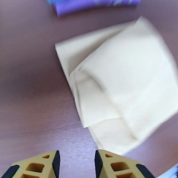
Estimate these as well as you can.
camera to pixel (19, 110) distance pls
about 209 mm

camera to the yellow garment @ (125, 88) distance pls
about 214 mm

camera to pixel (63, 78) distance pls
about 222 mm

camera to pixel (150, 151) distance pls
about 234 mm

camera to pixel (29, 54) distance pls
about 217 mm

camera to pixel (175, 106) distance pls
about 233 mm

